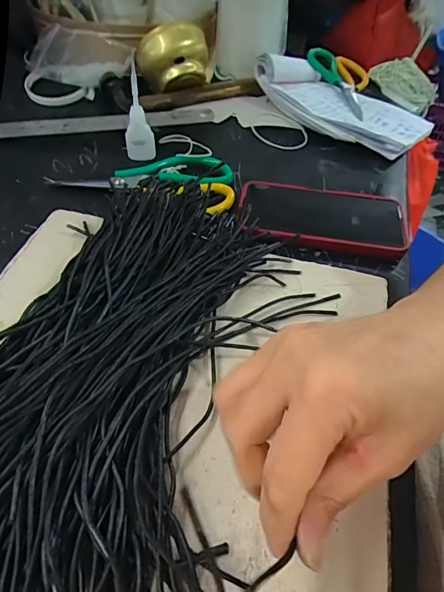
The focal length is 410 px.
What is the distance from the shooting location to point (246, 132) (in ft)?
1.74

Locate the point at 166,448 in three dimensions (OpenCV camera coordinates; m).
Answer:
(-0.031, 0.086, 0.230)

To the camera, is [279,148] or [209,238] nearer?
[209,238]

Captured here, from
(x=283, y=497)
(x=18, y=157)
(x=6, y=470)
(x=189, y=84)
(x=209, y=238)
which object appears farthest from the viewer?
(x=189, y=84)

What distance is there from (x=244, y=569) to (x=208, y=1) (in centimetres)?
67.1

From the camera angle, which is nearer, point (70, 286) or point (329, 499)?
point (329, 499)

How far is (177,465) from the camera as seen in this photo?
235mm

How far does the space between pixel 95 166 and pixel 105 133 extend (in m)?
0.05

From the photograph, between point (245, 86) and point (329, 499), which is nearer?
point (329, 499)

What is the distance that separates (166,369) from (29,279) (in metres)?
0.14

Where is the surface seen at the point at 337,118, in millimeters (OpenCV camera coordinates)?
(152, -235, 539)

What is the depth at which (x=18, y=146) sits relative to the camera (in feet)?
1.59

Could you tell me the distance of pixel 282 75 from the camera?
1.877 feet

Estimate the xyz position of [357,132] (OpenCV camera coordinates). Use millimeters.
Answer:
(170, -204, 511)

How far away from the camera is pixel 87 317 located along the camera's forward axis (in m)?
0.26

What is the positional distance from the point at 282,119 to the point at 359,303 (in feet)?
1.10

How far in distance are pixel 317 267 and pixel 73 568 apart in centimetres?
26.3

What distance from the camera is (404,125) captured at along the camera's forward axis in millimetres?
560

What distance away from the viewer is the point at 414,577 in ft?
0.97

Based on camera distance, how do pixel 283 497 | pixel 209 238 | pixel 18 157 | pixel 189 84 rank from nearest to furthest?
pixel 283 497
pixel 209 238
pixel 18 157
pixel 189 84

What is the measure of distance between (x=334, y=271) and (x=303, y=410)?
0.695ft

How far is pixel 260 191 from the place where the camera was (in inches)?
17.05

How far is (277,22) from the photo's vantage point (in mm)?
617
